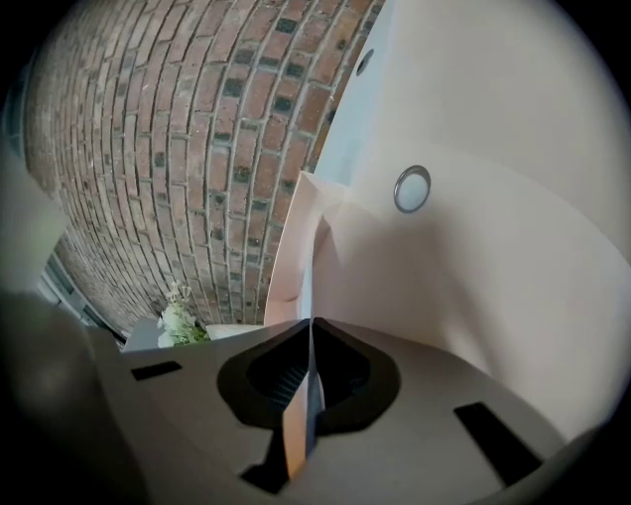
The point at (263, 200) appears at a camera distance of thirty-seven centimetres.
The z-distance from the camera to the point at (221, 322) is seventy-three centimetres.
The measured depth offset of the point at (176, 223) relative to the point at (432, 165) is twenty-nine centimetres.
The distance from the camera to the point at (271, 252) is forty-eight centimetres.
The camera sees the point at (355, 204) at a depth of fourteen centimetres.
